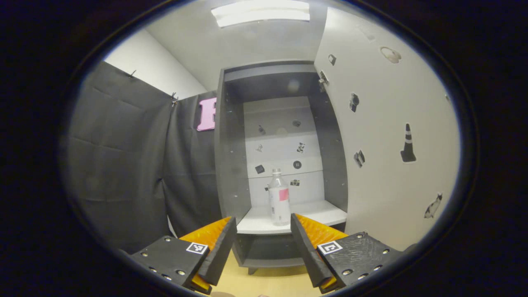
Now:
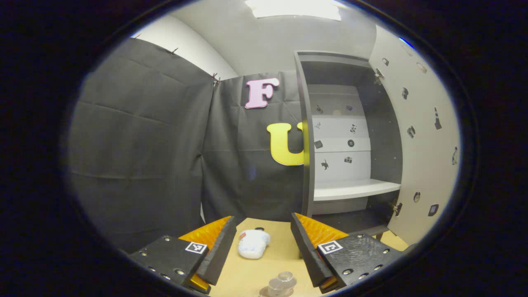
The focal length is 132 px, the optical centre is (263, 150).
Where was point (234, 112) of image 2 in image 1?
[187, 135]
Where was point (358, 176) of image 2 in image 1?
[309, 199]
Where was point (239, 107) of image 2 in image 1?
[191, 130]
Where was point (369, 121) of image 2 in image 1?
[320, 137]
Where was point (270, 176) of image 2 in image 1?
hidden
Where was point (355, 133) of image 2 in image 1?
[303, 152]
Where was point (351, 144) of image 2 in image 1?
[298, 166]
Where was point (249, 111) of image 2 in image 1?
[201, 134]
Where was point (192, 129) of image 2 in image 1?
[151, 154]
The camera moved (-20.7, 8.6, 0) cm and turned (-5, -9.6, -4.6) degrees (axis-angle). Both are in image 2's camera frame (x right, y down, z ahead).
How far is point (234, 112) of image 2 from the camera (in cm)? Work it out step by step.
In image 1: (187, 135)
Lens distortion: too large to triangulate
Estimated depth ≈ 103.8 cm
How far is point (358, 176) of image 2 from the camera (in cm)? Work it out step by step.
In image 1: (309, 199)
Lens distortion: too large to triangulate
Estimated depth ≈ 55.2 cm
